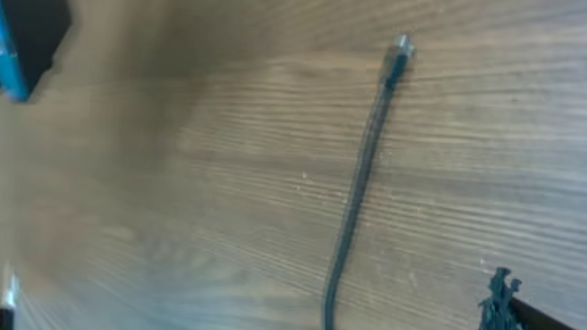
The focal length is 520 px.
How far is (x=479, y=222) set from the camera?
27.2 centimetres

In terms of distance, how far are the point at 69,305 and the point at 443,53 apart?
60.9cm

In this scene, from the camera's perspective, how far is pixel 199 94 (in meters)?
0.450

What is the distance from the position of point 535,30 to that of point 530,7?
0.039ft

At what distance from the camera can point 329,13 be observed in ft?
1.112

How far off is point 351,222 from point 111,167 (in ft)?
1.157

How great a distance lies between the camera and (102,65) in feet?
1.979

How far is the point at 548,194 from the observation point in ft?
0.817

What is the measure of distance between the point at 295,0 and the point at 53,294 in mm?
597

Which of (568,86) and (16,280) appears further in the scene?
(16,280)

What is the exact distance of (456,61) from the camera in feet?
0.912

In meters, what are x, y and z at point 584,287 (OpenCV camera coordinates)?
(0.124, 0.053, 0.240)

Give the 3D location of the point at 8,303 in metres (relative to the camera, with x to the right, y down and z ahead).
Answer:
(-0.495, 0.242, 0.857)

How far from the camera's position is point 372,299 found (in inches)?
12.64

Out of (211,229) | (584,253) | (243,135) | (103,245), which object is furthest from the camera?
(103,245)

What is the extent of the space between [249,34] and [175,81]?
115 millimetres

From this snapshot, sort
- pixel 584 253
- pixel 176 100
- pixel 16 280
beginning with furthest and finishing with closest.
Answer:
pixel 16 280, pixel 176 100, pixel 584 253

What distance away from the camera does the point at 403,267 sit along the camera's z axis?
305mm

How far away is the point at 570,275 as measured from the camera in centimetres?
24.4

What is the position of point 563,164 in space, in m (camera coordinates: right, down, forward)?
(0.120, -0.001, 0.244)

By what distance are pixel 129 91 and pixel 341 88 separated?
0.304 m

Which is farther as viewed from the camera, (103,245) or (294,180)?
(103,245)

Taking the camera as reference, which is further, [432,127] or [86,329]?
[86,329]
